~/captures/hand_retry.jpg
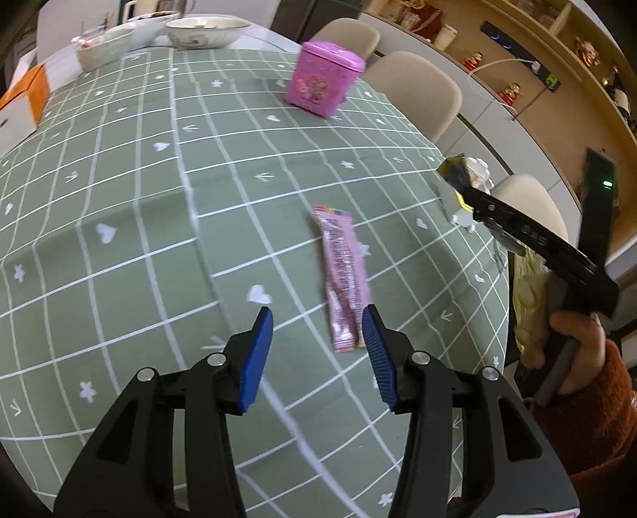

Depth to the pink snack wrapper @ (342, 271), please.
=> 17.9 cm
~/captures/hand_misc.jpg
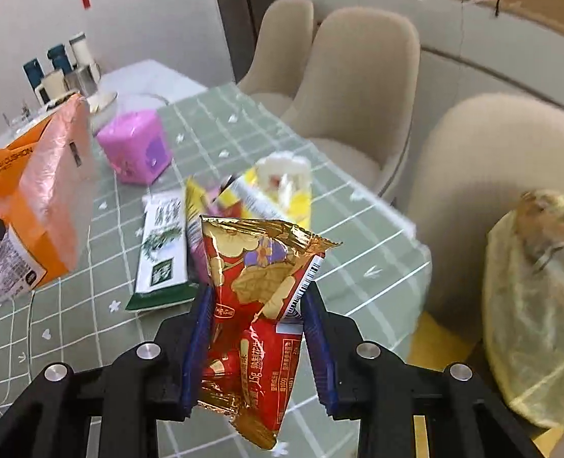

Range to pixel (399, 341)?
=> 25.0 cm
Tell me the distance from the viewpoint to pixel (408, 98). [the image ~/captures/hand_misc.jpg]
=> 71.8 cm
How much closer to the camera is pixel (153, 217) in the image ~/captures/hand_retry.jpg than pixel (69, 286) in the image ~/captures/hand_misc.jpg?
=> 16.8 cm
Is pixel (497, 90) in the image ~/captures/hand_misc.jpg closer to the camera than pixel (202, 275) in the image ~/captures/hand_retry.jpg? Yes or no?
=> No
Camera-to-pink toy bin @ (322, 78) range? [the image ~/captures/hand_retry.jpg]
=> 24.0 cm
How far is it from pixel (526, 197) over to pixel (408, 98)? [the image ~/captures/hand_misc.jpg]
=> 54.8 cm
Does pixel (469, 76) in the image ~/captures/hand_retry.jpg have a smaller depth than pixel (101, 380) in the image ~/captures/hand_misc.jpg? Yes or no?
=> No
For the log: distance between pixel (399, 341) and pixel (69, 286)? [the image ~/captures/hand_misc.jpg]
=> 36.4 cm
